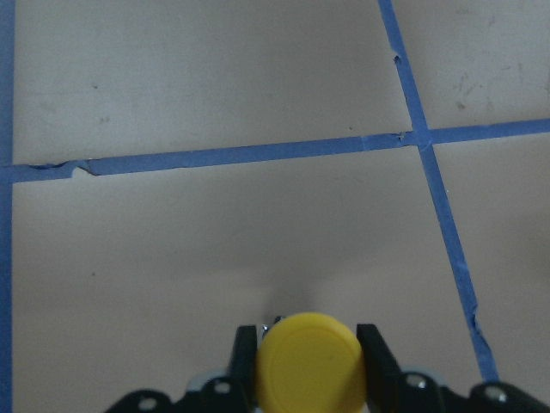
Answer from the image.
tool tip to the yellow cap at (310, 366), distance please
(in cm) Approximately 2.3 centimeters.
